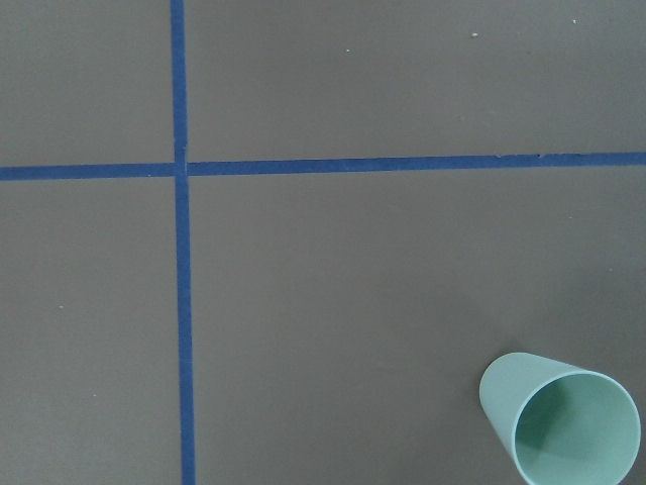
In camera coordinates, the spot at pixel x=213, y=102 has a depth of thirty-two centimetres.
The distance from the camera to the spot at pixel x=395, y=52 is thirty-three centimetres.
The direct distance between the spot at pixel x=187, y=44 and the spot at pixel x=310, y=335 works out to twenty-two centimetres.
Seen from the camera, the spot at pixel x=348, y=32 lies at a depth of thirty-three centimetres.
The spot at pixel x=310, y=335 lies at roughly thirty-three centimetres from the camera.
